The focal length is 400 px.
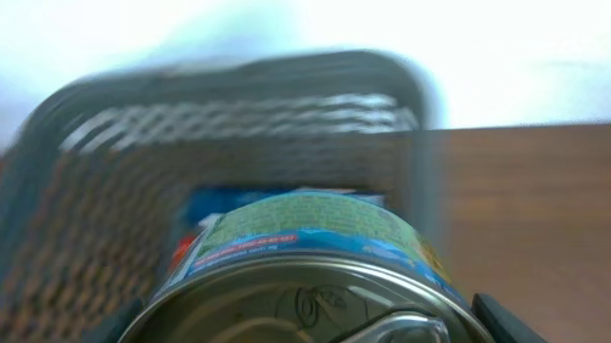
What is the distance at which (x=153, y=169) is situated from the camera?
1.771ft

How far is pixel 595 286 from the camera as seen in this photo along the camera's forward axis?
1.512 feet

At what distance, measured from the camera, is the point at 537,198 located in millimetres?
526

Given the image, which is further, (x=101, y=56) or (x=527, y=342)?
(x=101, y=56)

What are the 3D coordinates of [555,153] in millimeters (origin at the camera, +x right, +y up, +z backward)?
(352, 25, -547)

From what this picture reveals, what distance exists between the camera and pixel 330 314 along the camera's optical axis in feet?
0.206

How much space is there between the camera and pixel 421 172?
30.0 centimetres

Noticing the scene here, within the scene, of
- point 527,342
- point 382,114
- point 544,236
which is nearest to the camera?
point 527,342

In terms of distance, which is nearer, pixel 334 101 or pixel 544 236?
pixel 334 101

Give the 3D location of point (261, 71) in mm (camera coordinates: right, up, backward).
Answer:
(-44, 99, -391)

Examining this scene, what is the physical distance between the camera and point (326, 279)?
6.2cm

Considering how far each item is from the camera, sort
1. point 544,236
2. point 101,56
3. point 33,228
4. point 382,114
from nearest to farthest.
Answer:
point 382,114
point 33,228
point 544,236
point 101,56

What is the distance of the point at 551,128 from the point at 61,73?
73.3cm

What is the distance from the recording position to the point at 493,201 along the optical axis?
540 mm

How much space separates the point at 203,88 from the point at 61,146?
0.625 feet

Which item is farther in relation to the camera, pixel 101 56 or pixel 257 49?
pixel 101 56

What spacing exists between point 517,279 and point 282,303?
0.516m

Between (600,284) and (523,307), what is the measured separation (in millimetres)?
93

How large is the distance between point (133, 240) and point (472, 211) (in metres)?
0.471

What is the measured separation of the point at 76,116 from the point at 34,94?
28.9 centimetres

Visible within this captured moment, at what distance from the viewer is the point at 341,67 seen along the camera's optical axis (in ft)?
1.186

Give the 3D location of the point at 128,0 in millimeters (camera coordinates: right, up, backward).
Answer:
(-204, 198, -457)

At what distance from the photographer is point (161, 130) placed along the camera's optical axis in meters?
0.477
